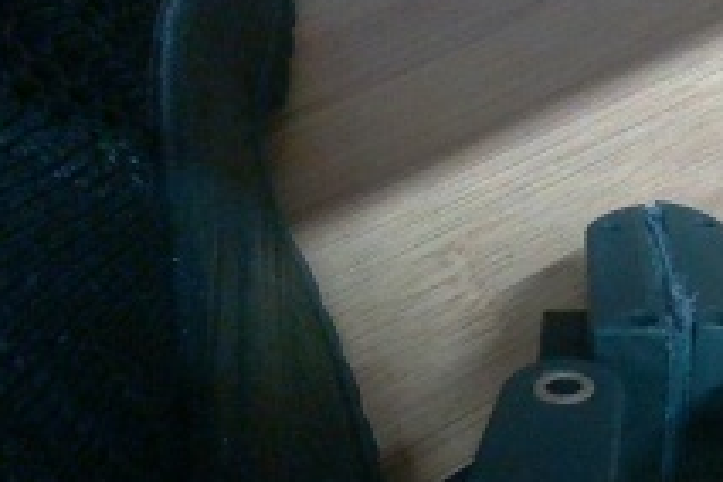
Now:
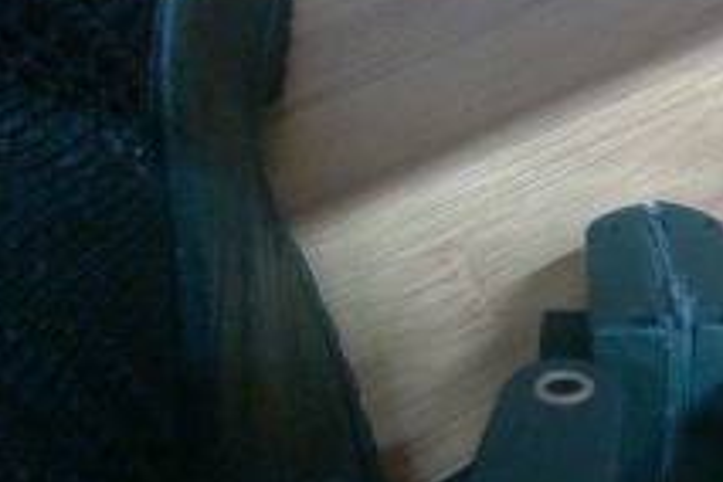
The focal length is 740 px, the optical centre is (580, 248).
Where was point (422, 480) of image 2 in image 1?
[423, 481]
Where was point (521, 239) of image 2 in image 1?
[522, 240]
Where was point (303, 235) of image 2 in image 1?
[306, 240]
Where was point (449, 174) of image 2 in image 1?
[451, 177]
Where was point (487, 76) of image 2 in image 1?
[488, 78]
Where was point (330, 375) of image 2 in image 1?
[334, 377]
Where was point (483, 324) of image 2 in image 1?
[485, 325]
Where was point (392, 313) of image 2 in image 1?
[394, 316]
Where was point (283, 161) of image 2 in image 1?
[287, 165]
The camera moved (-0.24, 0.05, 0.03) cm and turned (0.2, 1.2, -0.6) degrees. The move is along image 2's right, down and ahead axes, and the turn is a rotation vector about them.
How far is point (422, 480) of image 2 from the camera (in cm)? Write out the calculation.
Same point in image 1: (423, 481)
Lens distortion: small
With the camera's turn undone = (423, 481) rotated by (-0.2, -1.2, 0.6) degrees = (404, 483)
Parallax in x = 404 - 422 = -18 px
Pixels from centre = 404 - 580 = -176 px
Depth = (focal length × move right - pixels from centre × move ahead) / parallax = (740 × (-0.24) - (-176) × 0.03) / (-18) = (-177.6 - (-5.28)) / (-18) = -172.32 / (-18) = 9.6 cm
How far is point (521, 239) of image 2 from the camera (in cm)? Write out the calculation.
Same point in image 1: (522, 240)
Lens distortion: small
With the camera's turn undone = (522, 240) rotated by (-0.2, -1.2, 0.6) degrees = (506, 242)
Parallax in x = 506 - 521 = -15 px
Pixels from centre = 506 - 580 = -74 px
Depth = (focal length × move right - pixels from centre × move ahead) / parallax = (740 × (-0.24) - (-74) × 0.03) / (-15) = (-177.6 - (-2.22)) / (-15) = -175.38 / (-15) = 11.7 cm
